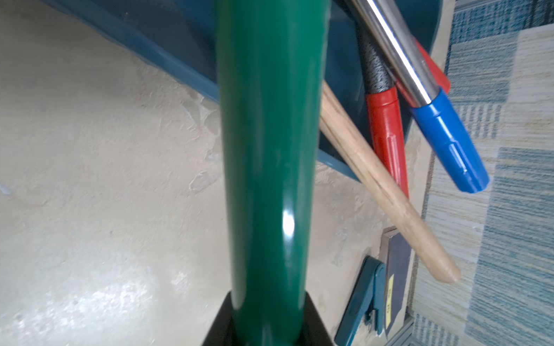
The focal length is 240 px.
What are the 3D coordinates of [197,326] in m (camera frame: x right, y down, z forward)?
(-0.074, 0.134, 0.219)

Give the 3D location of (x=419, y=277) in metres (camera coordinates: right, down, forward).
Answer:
(0.373, 0.258, 0.632)

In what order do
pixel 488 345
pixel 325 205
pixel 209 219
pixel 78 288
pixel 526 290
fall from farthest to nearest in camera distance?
pixel 488 345, pixel 526 290, pixel 325 205, pixel 209 219, pixel 78 288

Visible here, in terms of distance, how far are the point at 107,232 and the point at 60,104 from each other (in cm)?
8.2

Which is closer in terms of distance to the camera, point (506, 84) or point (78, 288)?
point (78, 288)

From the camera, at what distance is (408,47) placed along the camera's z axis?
16.4 centimetres

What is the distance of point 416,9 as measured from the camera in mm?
298

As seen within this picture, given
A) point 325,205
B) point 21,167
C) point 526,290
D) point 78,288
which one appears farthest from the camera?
point 526,290

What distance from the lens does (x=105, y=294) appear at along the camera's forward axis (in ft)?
0.55

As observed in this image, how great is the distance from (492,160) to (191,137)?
62.5 cm

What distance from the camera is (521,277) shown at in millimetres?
487

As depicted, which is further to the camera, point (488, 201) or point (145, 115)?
point (488, 201)

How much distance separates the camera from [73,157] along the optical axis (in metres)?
0.14

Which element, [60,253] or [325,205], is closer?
[60,253]

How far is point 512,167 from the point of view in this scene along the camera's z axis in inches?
19.45

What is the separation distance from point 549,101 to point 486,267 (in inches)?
13.03

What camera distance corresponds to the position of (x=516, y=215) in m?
0.49

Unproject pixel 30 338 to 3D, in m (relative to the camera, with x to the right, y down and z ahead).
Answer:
(-0.156, 0.098, 0.145)

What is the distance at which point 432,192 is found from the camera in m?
0.60

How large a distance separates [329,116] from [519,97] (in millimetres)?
553

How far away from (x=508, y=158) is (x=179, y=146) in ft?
2.10

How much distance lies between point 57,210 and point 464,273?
732mm

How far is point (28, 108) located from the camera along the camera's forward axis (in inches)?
5.06
